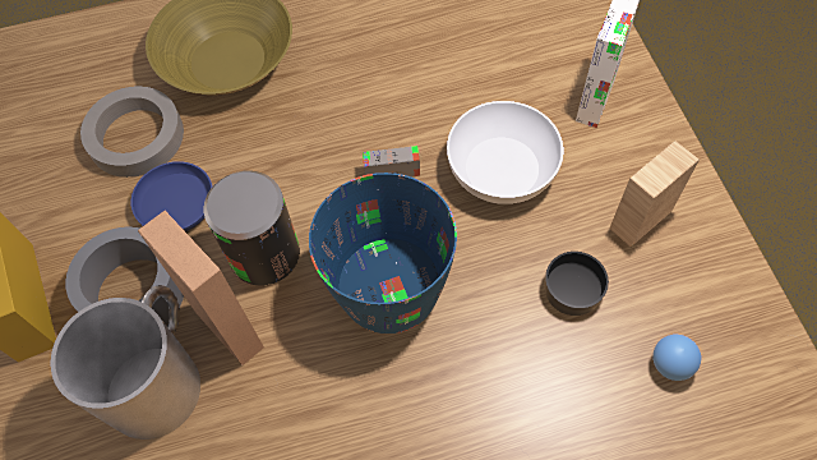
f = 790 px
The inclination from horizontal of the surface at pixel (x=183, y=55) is 44°.
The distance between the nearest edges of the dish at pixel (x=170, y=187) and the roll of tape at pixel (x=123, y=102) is 1.0 cm.
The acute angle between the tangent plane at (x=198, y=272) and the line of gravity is 90°.
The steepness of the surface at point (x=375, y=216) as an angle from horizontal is 81°.
